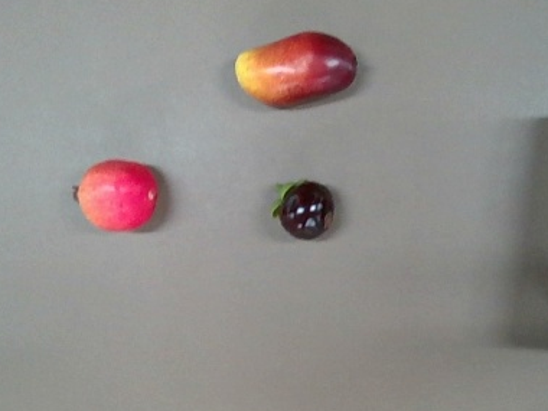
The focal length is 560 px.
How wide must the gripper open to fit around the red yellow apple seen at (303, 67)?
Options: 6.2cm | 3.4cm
6.2cm

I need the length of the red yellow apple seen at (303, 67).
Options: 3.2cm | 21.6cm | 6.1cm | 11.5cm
11.5cm

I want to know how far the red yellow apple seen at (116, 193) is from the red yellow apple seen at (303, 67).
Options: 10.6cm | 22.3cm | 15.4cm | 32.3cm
22.3cm

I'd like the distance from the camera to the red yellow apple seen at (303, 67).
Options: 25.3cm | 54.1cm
54.1cm

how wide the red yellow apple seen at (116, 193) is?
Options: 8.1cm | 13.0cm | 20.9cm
8.1cm

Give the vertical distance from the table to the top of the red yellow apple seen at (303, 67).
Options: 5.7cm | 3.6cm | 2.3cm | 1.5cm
5.7cm

